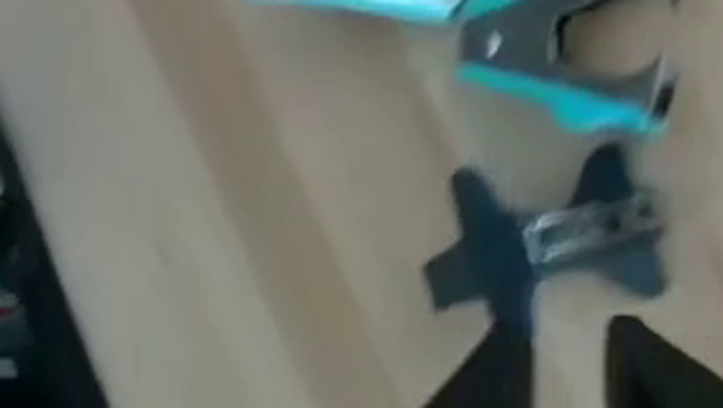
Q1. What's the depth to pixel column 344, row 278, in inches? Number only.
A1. 8.9

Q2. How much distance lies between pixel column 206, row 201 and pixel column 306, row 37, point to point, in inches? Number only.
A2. 2.2

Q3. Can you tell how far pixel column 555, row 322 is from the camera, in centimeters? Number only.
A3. 19.5

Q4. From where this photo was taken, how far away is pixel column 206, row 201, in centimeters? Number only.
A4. 25.2

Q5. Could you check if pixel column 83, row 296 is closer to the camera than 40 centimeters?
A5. Yes.

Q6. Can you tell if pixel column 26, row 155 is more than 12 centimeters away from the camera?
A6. Yes.

